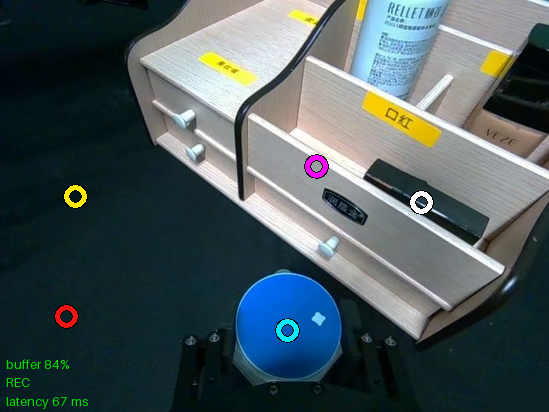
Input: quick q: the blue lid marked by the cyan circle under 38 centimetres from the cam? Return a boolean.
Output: true
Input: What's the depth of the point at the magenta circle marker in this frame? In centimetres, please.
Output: approx. 19.1 centimetres
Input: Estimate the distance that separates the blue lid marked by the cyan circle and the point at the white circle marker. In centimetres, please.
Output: approx. 11.1 centimetres
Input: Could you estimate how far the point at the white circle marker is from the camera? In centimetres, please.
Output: approx. 20.5 centimetres
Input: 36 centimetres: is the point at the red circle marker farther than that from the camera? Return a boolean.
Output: false
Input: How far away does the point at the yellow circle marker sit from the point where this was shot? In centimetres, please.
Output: approx. 27.7 centimetres
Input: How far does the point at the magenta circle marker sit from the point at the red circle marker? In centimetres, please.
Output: approx. 19.0 centimetres
